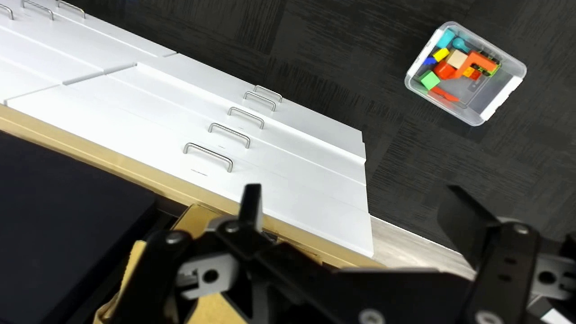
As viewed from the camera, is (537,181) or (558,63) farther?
(537,181)

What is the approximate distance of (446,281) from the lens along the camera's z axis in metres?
0.09

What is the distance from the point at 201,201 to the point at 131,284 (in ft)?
1.76

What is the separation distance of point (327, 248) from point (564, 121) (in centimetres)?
125.8

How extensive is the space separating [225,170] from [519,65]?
1.05 metres

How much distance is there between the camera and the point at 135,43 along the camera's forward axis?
1216 millimetres

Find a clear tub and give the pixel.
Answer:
(501,96)

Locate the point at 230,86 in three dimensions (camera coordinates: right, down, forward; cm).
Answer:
(-21.3, -27.4, 117.9)

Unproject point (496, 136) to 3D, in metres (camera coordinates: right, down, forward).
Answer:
(0.856, -0.111, 1.371)

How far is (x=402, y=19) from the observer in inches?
48.67

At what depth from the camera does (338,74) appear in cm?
136.5

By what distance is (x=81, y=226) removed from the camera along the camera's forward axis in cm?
46.1

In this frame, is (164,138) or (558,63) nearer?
(164,138)

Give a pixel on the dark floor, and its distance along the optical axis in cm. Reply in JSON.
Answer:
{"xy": [337, 45], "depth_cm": 131.4}

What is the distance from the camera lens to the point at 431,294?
0.09m

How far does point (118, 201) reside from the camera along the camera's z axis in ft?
1.72

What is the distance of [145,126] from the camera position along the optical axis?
750 mm

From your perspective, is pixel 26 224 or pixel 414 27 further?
pixel 414 27

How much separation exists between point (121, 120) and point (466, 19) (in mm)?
1199
